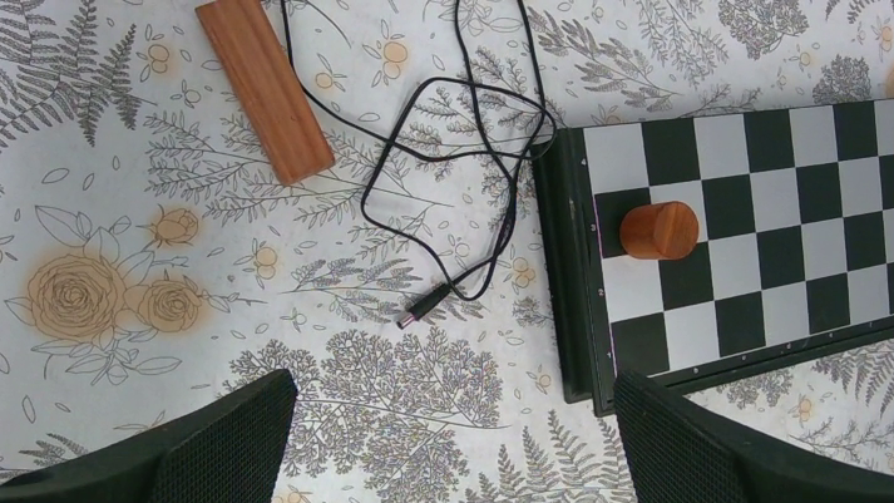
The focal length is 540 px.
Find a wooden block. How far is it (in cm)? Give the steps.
Position in the image: (237, 28)
Edge pixels: (239, 99), (292, 73)
Apparent size = √((292 − 239)² + (99 − 73)²) = 59 px
Physical size ≈ 2.9 cm
Depth = focal length × physical size / apparent size = 540 × 2.9 / 59 = 26.5 cm
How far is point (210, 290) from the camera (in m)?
0.273
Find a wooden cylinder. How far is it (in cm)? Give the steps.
Position in the image: (658, 228)
Edge pixels: (621, 230), (697, 230)
Apparent size = 697 − 621 = 76 px
Physical size ≈ 3.8 cm
Depth = focal length × physical size / apparent size = 540 × 3.8 / 76 = 27.0 cm
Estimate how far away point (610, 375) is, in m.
0.300
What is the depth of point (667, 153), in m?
0.302
